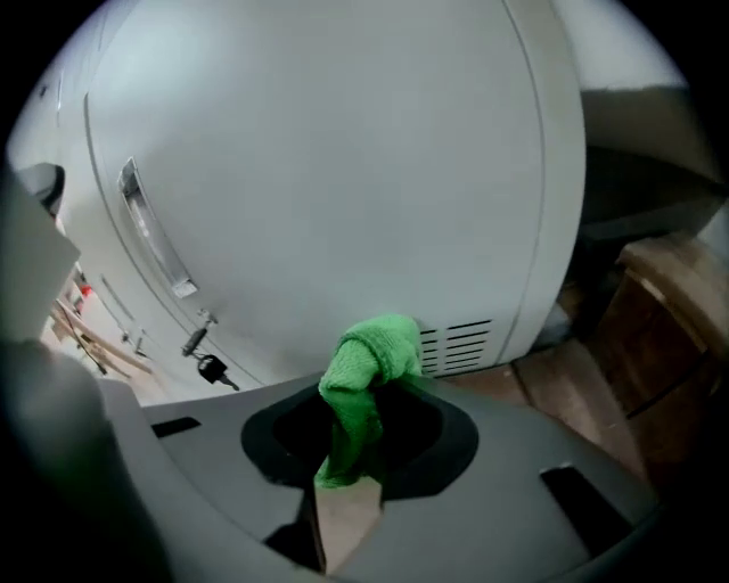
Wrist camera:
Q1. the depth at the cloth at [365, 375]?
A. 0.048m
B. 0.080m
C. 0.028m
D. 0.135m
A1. B.

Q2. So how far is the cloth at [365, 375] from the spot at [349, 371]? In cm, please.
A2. 0.8cm.

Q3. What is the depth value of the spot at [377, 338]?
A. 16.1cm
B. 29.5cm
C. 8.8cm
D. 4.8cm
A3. C.

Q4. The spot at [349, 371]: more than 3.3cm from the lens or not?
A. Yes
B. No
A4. A.

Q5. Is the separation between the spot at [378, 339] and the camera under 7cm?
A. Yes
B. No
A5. B.

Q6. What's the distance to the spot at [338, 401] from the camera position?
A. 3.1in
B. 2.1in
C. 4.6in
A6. A.

